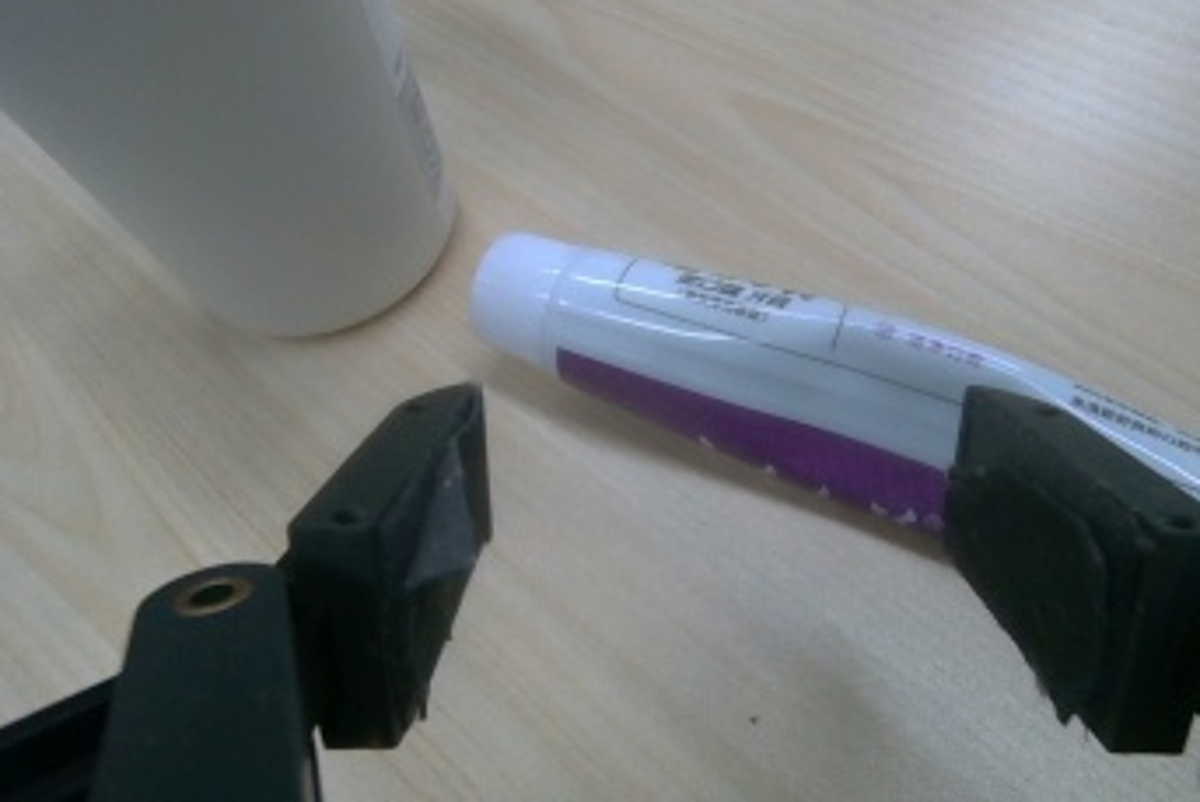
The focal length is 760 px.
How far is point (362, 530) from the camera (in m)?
0.066
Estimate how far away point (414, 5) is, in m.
0.254
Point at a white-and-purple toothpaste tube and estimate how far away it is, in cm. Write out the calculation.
Position in the image: (890, 397)
Edge pixels: (901, 521), (963, 342)
Size in the image = √((963 - 901)² + (521 - 342)²) = 189 px
Actual size ≈ 3.6 cm
Depth = focal length · actual size / size in the image = 760 · 3.6 / 189 = 14.5 cm
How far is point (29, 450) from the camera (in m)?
0.178
